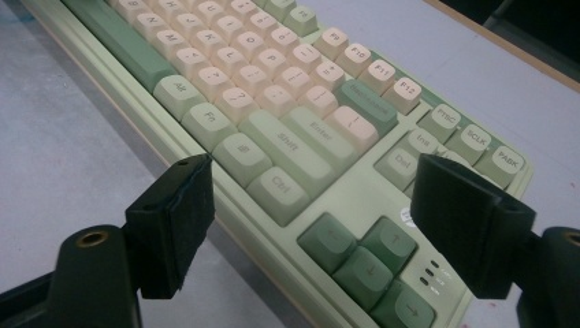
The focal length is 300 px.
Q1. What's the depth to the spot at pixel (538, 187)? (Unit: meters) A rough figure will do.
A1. Maybe 0.21 meters.

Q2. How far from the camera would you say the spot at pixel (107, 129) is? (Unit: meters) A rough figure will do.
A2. Looks like 0.15 meters.

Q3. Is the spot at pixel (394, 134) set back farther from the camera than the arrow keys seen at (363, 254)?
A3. yes

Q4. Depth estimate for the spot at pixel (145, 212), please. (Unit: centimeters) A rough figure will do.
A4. 6 centimeters or so.

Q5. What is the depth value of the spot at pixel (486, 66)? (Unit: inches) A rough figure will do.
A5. 12 inches, roughly.

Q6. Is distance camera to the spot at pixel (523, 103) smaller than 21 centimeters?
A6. no

